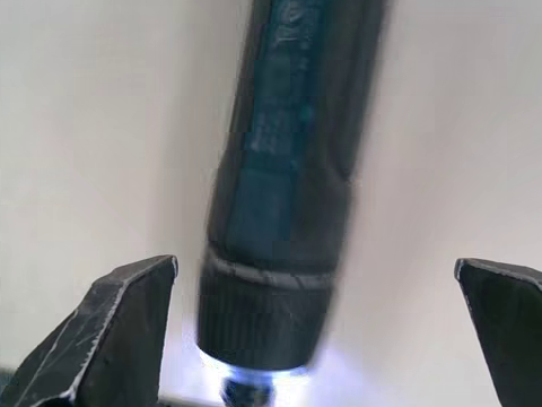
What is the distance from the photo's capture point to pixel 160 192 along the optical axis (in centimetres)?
12.7

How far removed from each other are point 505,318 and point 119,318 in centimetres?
6.9

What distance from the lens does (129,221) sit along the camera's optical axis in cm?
12.9

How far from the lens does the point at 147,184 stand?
0.418ft

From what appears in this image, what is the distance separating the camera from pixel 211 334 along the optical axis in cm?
11.0

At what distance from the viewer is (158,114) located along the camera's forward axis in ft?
0.41

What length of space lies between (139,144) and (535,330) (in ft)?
0.34

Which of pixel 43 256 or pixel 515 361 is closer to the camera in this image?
pixel 515 361

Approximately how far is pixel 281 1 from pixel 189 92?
1.42 inches

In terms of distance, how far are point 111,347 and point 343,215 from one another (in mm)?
61

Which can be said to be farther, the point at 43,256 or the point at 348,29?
the point at 43,256

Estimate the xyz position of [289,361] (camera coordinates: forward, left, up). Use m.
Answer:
(0.109, -0.005, -0.039)

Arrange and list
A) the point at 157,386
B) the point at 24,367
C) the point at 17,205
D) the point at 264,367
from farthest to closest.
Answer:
the point at 17,205 → the point at 264,367 → the point at 157,386 → the point at 24,367

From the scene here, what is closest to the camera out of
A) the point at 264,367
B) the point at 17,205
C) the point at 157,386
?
the point at 157,386

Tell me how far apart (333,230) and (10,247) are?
9.5cm

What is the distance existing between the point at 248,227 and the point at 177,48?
0.06 m

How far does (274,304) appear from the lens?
10.4 cm

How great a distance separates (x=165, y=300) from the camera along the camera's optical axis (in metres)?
0.10

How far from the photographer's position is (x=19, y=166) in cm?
12.9

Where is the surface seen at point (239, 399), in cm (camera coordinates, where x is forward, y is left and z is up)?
(11.6, 0.8, -5.2)

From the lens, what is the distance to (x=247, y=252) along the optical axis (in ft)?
0.34

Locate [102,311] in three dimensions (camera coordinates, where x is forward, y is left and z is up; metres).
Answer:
(0.070, 0.027, -0.017)
